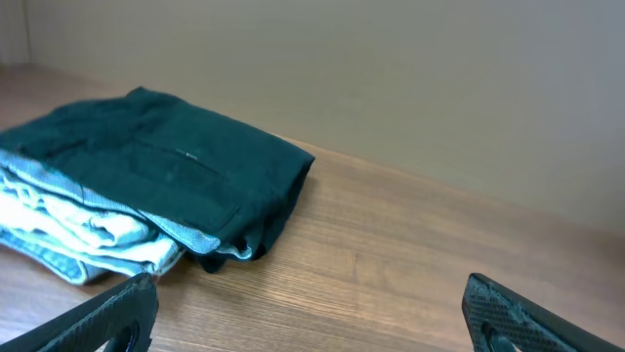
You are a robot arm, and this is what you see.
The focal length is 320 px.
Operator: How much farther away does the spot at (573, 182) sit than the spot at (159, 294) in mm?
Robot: 355
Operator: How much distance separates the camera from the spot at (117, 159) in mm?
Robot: 302
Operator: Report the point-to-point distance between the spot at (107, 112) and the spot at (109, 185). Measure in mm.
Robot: 124
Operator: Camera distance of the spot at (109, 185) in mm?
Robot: 274
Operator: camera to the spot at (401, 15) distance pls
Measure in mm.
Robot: 505
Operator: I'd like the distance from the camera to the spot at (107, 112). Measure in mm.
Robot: 353
